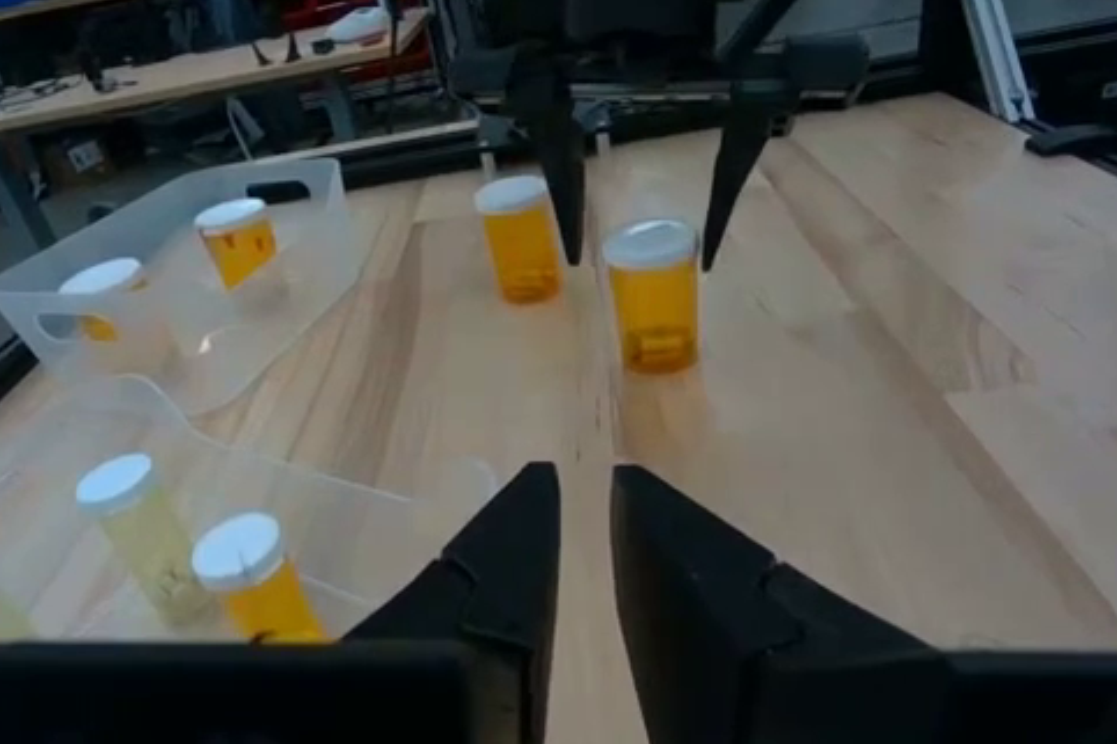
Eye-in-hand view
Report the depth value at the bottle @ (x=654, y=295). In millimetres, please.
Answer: About 353 mm
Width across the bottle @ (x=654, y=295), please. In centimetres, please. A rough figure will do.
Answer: About 4 cm
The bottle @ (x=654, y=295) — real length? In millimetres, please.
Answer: About 74 mm
